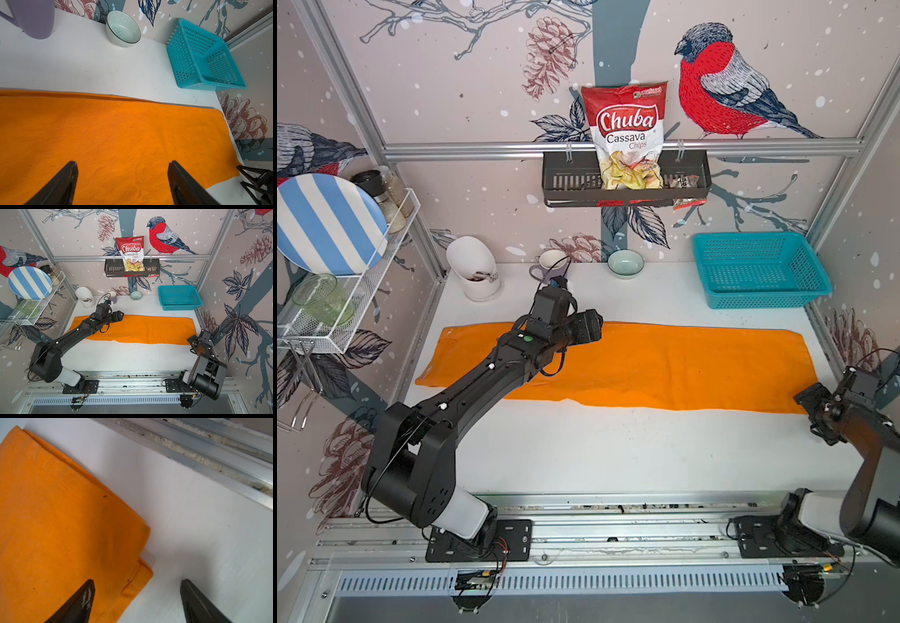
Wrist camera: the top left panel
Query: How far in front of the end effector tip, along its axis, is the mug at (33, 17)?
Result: 20 cm.
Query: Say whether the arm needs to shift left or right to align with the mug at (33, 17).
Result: Left.
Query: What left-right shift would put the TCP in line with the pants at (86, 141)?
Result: 8 cm to the left.
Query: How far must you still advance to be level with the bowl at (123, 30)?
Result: 38 cm.
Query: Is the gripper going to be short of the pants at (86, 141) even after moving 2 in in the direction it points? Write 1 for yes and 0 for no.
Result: 1
